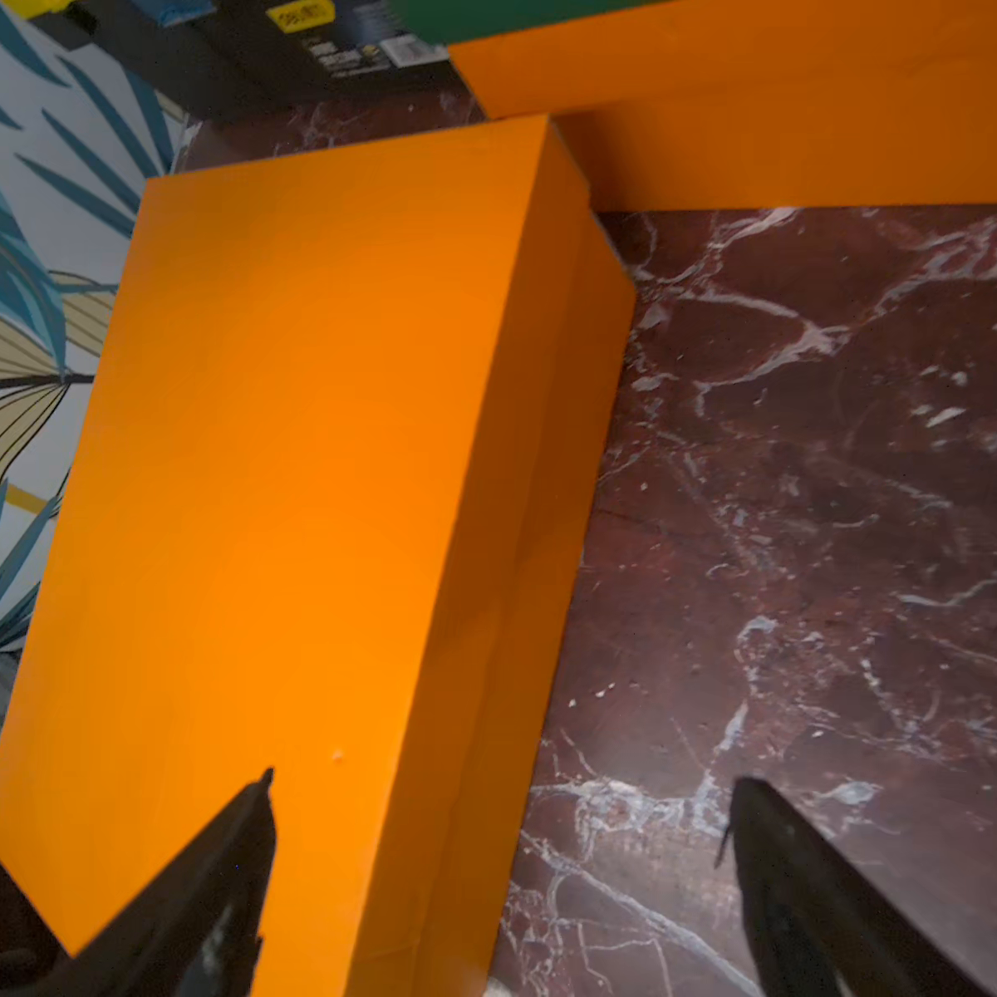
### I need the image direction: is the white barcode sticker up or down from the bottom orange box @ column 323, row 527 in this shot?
up

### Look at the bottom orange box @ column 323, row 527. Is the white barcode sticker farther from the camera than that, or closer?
farther

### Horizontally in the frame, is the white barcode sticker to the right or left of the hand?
left

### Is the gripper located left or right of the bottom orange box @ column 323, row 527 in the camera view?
right

